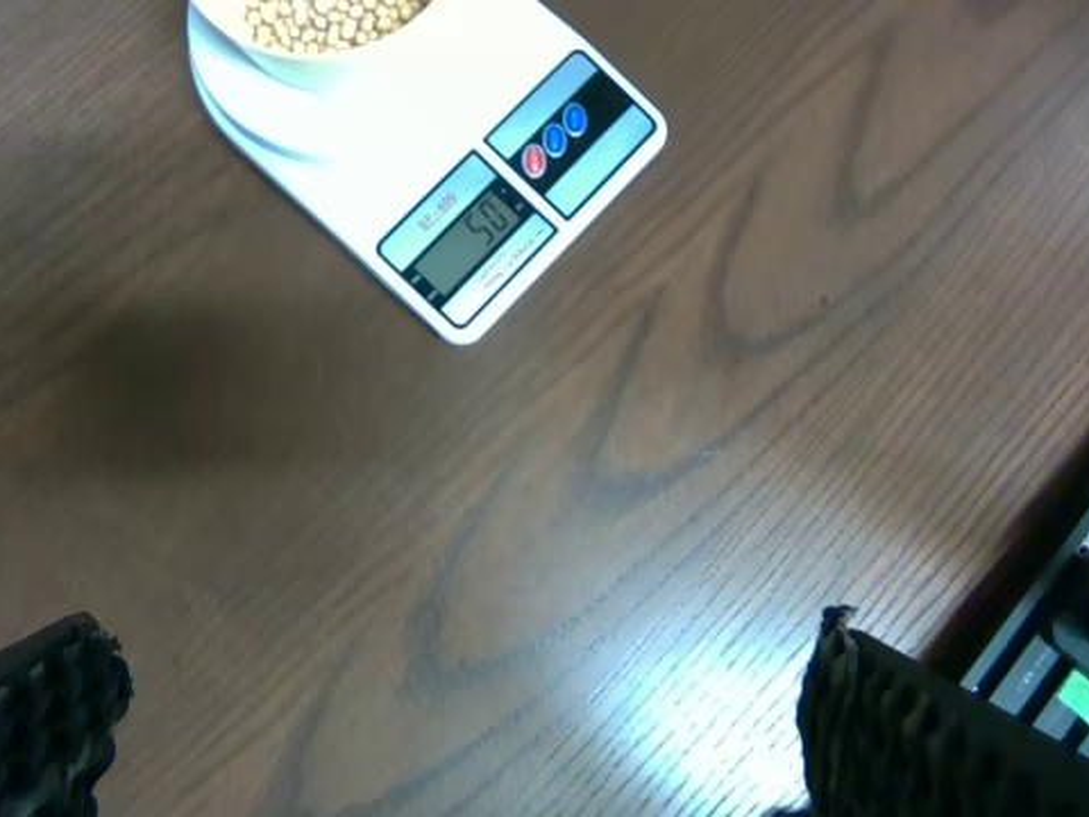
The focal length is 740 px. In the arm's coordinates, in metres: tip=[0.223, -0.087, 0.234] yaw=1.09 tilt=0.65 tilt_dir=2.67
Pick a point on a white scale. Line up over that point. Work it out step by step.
White scale: at (454, 157)
Going straight down, the gripper lands at: (468, 586)
Error right in the image ≈ -0.007 m
Error up in the image ≈ 0.196 m
Image right, in the arm's axes = (cos(yaw), sin(yaw)) = (cos(1.09), sin(1.09)) = (0.462, 0.887)
Image up, in the arm's axes = (-sin(yaw), cos(yaw)) = (-0.887, 0.462)
Move = error right × image right + error up × image up = -0.007 × (0.462, 0.887) + 0.196 × (-0.887, 0.462) = (-0.177, 0.084) m
Goal = tip + move = (0.223, -0.087) + (-0.177, 0.084) = (0.046, -0.003) m
Length of the move = √((-0.177)² + 0.084²) = 0.196 m
Lined up before the move (within 0.02 m)? 0.196 ≥ 0.02, so no
